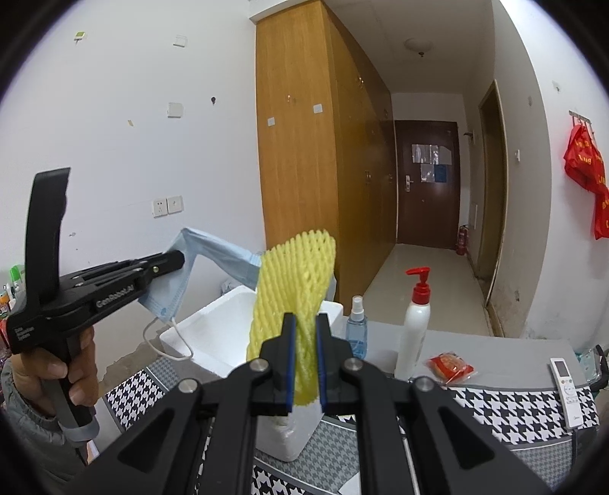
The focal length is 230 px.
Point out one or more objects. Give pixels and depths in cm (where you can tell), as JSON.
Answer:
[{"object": "mask", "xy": [217, 259]}, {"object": "white pump bottle", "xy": [415, 324], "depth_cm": 30.2}, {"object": "yellow foam net sleeve", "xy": [293, 282]}, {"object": "small blue spray bottle", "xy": [357, 329], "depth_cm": 39.0}, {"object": "foam box", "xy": [213, 324], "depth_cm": 30.6}, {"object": "red-wrapped snack", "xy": [449, 366], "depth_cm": 31.9}]

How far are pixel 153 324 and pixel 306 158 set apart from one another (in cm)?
132.7

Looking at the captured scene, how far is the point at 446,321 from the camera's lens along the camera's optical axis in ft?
5.22

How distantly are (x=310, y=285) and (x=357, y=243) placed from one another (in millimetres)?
1748

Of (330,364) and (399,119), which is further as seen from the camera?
(399,119)

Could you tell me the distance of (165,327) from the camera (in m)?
1.07

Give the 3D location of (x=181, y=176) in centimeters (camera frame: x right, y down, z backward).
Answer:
(-65.6, -43.7, -106.0)

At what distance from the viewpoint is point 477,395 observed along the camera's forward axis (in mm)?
262

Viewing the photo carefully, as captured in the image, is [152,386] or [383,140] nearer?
[152,386]

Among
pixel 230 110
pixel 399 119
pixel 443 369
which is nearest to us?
pixel 443 369

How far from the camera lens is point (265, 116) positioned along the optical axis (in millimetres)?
1415

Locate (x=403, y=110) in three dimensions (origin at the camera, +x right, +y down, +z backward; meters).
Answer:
(1.571, -2.373, -2.934)

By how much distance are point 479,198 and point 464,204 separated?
788 millimetres

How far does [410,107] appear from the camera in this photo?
2854 mm

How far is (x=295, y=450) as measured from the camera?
0.695 ft

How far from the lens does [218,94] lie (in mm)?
1116

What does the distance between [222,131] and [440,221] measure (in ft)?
10.89

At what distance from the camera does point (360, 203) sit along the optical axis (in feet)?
5.87
